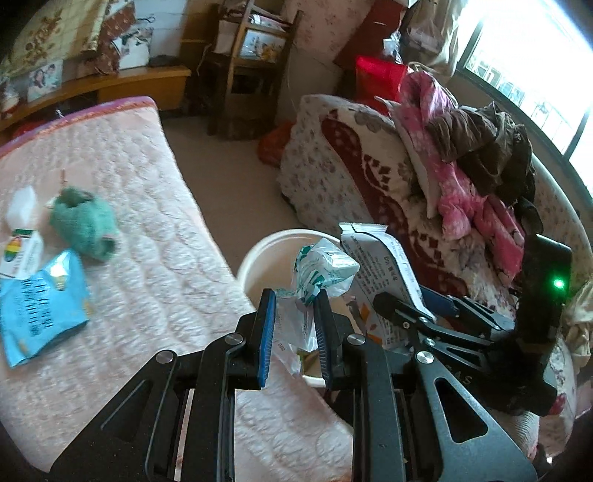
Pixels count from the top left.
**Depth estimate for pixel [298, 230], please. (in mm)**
404 mm

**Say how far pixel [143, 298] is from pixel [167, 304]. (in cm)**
2.5 cm

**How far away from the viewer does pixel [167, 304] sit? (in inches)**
6.9 in

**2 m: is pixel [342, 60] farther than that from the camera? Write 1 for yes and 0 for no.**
0

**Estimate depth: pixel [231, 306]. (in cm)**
19.7 cm

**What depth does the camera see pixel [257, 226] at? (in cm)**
90.0 cm

